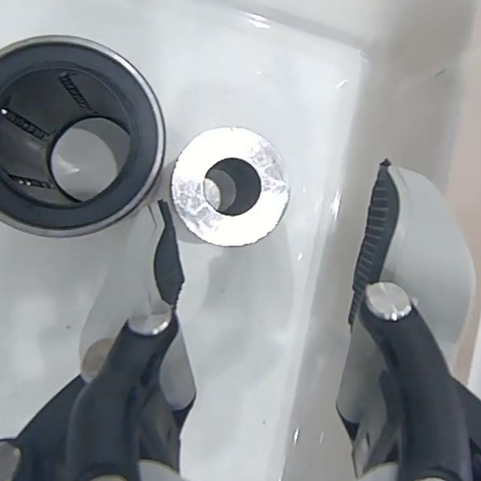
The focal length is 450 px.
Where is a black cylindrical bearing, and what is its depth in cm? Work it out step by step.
Position in the image: (45, 92)
Edges: (57, 37), (57, 235)
Apparent size = 235 - 37 = 198 px
Actual size: about 5.1 cm
Distance from the camera = focal length * actual size / apparent size = 450 * 5.1 / 198 = 11.6 cm
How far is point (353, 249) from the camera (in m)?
0.203
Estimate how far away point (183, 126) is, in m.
0.191
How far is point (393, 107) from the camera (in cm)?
19.1
